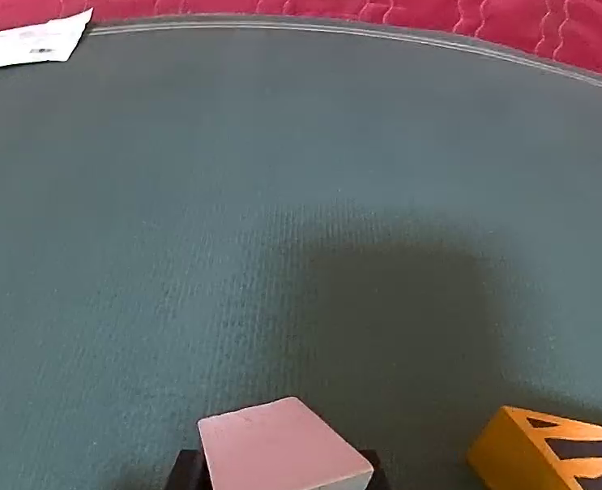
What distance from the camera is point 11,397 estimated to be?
13.3 cm

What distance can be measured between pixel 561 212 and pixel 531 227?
0.030 metres

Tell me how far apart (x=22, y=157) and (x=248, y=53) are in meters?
0.181

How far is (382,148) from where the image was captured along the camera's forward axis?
256 millimetres

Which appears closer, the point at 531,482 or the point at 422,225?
the point at 531,482

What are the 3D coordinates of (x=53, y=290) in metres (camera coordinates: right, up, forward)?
(-0.091, -0.014, 0.167)

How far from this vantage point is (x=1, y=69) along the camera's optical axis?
0.336m

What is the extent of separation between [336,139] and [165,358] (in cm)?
15.4

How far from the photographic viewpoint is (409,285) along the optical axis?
0.183 metres

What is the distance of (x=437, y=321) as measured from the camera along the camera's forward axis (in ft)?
0.558

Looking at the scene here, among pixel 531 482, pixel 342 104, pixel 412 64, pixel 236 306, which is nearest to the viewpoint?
pixel 531 482

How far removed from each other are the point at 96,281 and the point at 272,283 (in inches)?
2.56

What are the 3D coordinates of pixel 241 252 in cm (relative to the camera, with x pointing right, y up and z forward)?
(-2.2, -0.3, 18.8)

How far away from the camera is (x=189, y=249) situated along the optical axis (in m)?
0.188

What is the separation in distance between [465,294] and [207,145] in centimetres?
14.3

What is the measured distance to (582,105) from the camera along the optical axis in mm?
363

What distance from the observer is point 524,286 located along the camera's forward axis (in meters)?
0.189

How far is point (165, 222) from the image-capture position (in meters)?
0.199

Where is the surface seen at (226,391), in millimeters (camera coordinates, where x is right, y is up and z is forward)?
(-22, -43, 143)

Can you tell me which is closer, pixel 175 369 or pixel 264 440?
pixel 264 440

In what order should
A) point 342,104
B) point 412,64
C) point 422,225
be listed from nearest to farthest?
point 422,225 < point 342,104 < point 412,64

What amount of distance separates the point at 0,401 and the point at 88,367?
0.105ft

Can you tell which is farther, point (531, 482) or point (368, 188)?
point (368, 188)
